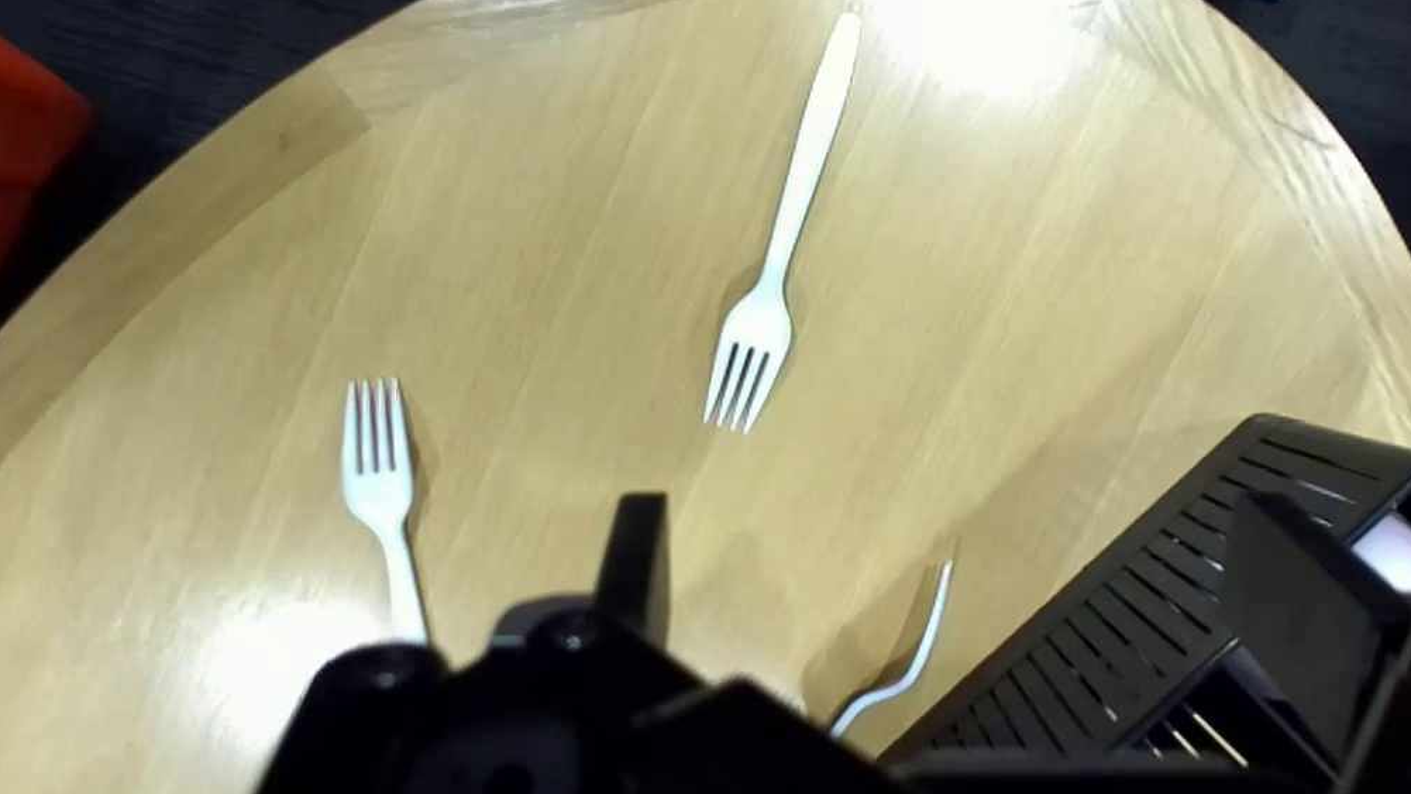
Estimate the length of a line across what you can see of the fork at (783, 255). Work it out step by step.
True size ≈ 15.8 cm
Edge pixels: (727, 426), (861, 23)
Size in the image = sqrt((861 - 727)^2 + (426 - 23)^2) = 425 px
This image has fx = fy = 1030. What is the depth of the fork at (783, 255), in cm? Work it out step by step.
Distance = focal length * true size / size in the image = 1030 * 15.8 / 425 = 38.3 cm
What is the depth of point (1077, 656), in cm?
38.8
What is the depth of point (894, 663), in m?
0.42
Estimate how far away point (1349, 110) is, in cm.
93.6
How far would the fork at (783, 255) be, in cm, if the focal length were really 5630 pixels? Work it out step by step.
Distance = focal length * true size / size in the image = 5630 * 15.8 / 425 = 209.3 cm
